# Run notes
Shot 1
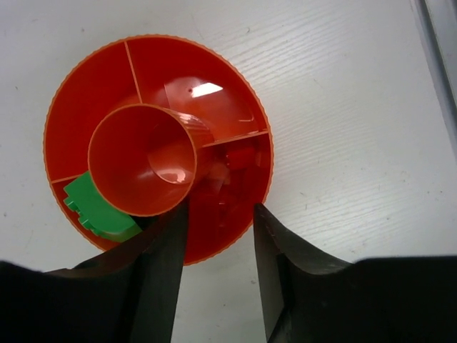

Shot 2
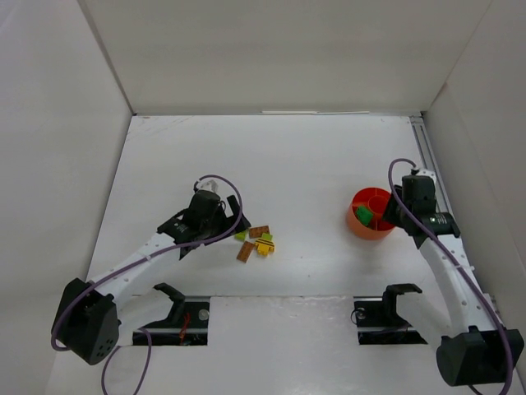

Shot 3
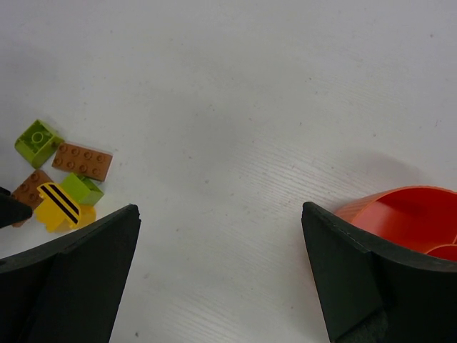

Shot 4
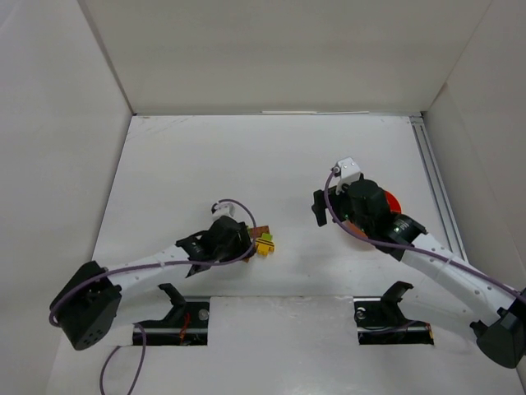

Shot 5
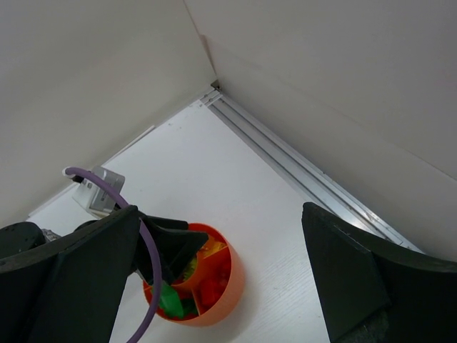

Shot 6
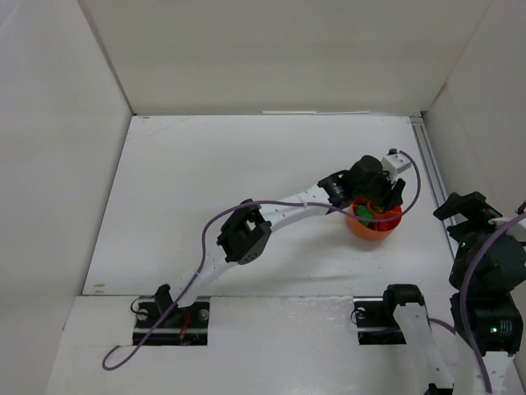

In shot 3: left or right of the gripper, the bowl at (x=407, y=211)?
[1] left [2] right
[2]
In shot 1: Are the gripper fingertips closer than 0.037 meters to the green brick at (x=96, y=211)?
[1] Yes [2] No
[2]
